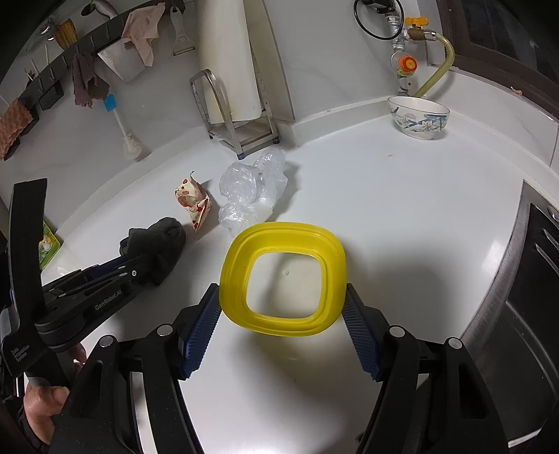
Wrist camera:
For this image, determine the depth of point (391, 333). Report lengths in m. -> 0.071
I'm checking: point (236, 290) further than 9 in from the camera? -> No.
